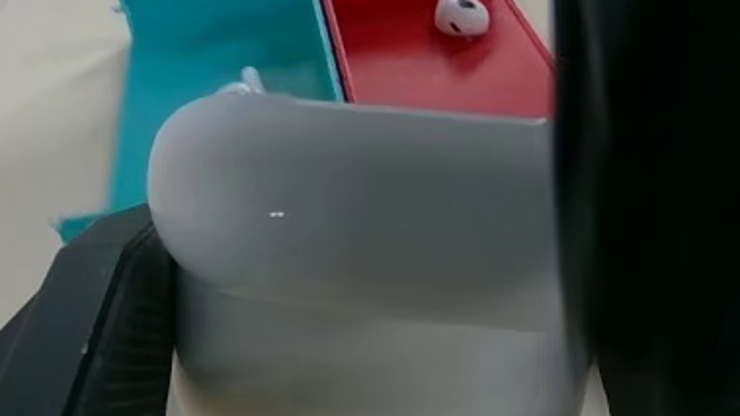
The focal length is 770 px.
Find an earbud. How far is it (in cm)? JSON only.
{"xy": [459, 14], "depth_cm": 29.7}
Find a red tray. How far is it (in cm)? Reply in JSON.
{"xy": [504, 73], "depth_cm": 28.4}
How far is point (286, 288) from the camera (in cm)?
7.8
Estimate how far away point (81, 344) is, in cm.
6.6
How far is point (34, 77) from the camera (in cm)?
34.1
